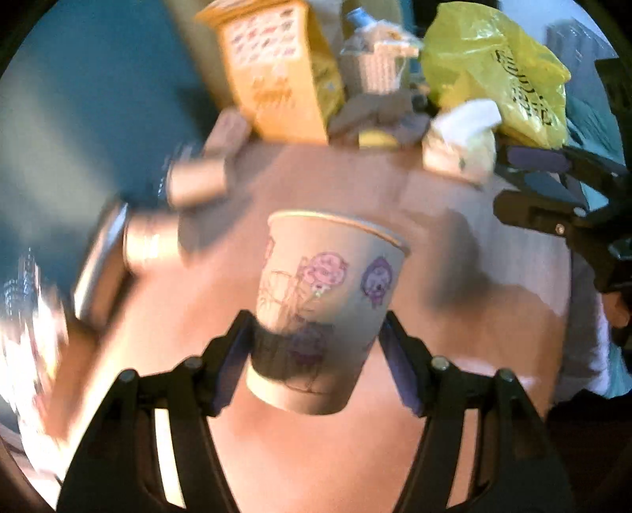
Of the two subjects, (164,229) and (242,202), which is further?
(242,202)

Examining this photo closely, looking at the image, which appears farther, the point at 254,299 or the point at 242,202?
the point at 242,202

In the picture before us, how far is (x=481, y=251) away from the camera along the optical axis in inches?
8.17

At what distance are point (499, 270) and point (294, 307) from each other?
22.2 centimetres

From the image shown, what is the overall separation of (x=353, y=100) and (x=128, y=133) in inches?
13.27

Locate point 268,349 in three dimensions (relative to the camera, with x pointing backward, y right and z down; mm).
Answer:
(-89, -18, 36)

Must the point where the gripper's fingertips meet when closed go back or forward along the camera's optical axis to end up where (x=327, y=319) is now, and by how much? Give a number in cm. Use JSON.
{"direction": "back", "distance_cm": 4.6}

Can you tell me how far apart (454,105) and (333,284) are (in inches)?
13.53

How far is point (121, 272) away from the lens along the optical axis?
0.802 ft

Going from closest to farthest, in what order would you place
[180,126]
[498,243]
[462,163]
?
1. [498,243]
2. [462,163]
3. [180,126]

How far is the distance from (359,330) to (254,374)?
0.049 m

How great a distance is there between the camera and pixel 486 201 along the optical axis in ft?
0.768

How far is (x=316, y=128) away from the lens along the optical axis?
0.314 meters

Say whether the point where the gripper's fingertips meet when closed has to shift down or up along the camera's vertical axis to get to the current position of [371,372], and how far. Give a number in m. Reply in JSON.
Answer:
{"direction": "down", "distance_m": 0.058}

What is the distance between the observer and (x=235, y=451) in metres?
0.151

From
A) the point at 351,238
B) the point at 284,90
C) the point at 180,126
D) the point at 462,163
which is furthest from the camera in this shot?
the point at 180,126

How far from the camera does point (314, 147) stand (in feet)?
1.078

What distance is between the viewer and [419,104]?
0.246 m

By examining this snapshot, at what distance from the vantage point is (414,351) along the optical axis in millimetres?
79

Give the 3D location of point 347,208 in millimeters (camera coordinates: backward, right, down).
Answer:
(-262, 36, -53)

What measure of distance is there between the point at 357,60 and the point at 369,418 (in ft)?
1.488

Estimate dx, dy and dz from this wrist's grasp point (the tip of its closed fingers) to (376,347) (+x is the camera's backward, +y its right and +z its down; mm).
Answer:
(-55, 52, 40)

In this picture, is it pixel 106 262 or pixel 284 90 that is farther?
pixel 284 90

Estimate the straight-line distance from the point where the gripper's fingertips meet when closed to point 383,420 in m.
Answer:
0.110

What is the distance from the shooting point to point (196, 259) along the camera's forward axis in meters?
0.263

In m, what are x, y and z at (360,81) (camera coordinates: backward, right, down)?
(-0.316, 0.076, -0.287)

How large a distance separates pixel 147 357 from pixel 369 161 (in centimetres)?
36.0
